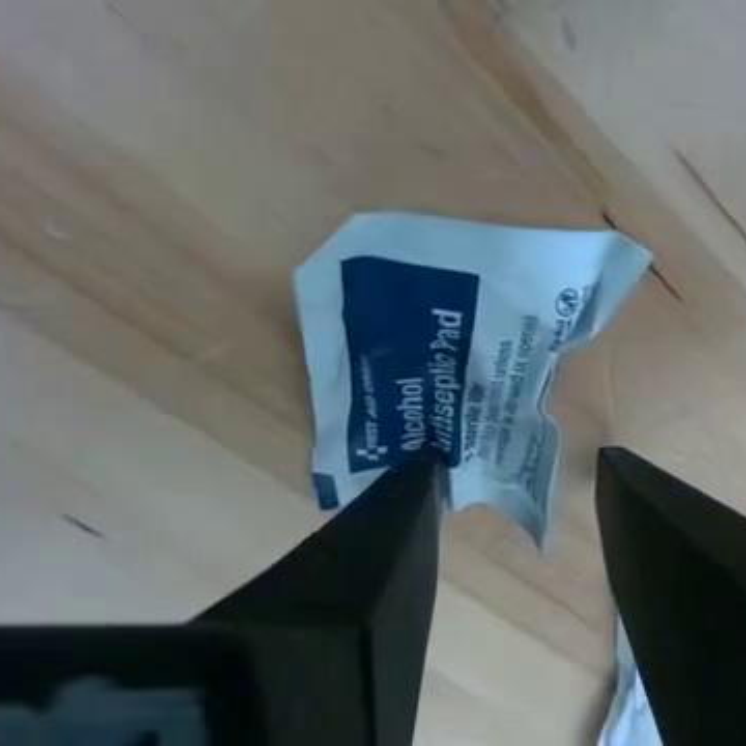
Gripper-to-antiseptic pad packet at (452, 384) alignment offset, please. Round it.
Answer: left: 1 cm and up: 2 cm
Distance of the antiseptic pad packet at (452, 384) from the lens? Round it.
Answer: 10 cm
